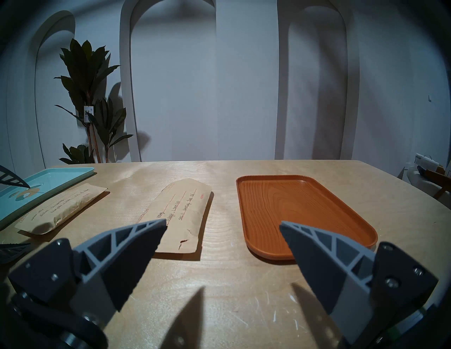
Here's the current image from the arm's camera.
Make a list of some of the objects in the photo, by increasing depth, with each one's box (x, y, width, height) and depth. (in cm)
- brown paper envelope: [139, 179, 73, 74]; 25.3 cm
- orange wooden tray: [236, 175, 142, 85]; 29.6 cm
- green potted plant: [54, 39, 65, 124]; 102.1 cm

